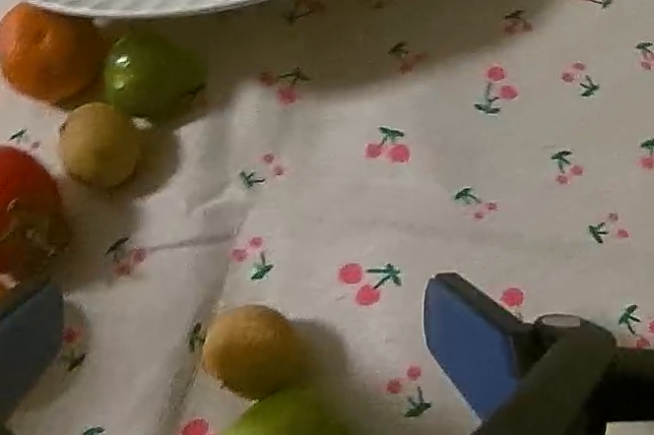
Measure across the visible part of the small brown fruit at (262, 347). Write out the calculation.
True size ≈ 2.6 cm
Edges: (205, 371), (299, 332)
Size in the image = √((299 - 205)² + (371 - 332)²) = 102 px
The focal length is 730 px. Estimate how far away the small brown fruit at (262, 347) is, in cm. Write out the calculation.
Distance = focal length · true size / size in the image = 730 · 2.6 / 102 = 18.6 cm
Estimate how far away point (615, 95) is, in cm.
21.7
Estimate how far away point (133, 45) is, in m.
0.23
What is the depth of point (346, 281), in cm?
20.0
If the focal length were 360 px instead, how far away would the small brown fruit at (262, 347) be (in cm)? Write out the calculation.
Distance = focal length · true size / size in the image = 360 · 2.6 / 102 = 9.2 cm
